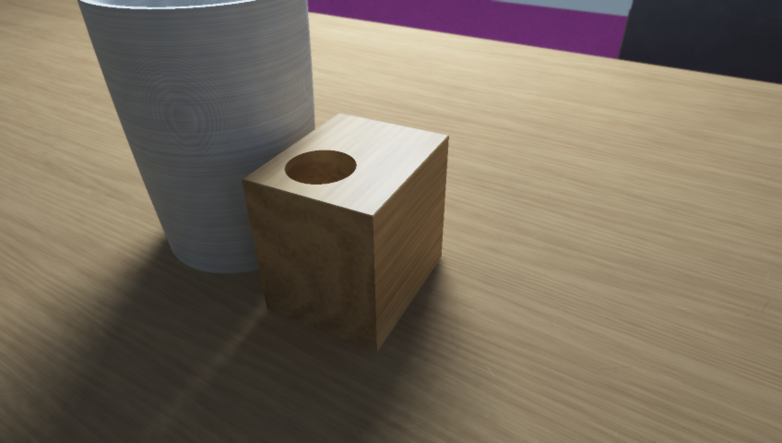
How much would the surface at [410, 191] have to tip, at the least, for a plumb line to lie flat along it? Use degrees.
0°.
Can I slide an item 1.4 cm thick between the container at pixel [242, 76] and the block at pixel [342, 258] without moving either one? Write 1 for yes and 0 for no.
0
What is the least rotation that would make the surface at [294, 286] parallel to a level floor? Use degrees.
90°.
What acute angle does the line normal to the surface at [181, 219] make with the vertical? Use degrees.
86°.
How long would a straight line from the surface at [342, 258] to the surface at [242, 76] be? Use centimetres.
9.2 cm.
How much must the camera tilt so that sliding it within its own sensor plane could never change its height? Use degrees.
55°.
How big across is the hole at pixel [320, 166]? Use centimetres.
3.2 cm.
